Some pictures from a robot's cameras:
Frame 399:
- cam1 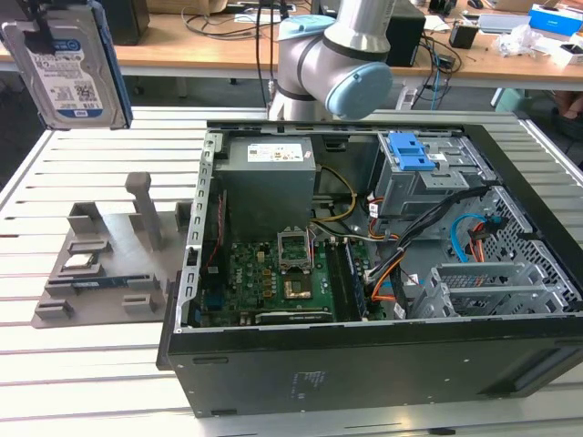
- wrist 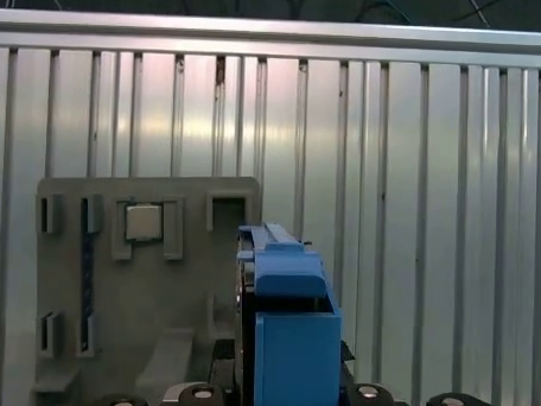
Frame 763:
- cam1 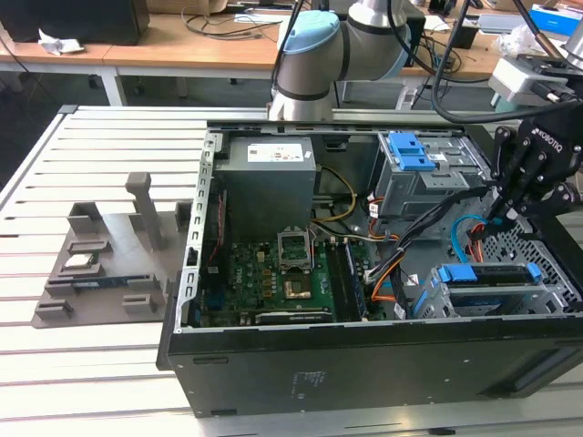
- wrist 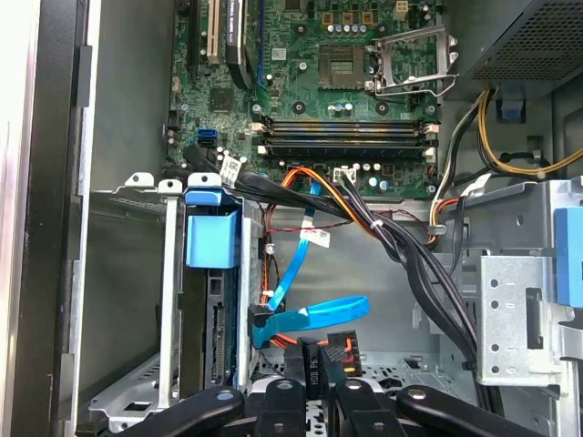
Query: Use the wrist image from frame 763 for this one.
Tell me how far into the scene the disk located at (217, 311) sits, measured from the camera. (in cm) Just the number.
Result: 18.5
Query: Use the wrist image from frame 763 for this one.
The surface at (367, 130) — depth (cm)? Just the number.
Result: 31.5
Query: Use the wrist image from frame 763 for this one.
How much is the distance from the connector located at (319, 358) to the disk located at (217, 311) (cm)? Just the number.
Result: 6.0
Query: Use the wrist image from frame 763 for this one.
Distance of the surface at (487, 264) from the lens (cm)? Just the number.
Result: 16.9
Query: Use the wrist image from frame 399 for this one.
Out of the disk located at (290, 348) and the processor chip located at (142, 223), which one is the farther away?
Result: processor chip
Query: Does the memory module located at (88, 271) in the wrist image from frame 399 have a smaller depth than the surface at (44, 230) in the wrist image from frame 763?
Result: No.
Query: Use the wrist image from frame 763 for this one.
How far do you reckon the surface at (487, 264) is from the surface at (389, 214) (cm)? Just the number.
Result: 15.6
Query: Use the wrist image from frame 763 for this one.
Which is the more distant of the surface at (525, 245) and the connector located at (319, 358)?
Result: surface at (525, 245)
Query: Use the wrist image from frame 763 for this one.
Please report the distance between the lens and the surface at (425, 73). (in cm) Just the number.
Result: 32.2
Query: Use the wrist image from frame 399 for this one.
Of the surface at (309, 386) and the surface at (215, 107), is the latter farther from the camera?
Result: Yes.
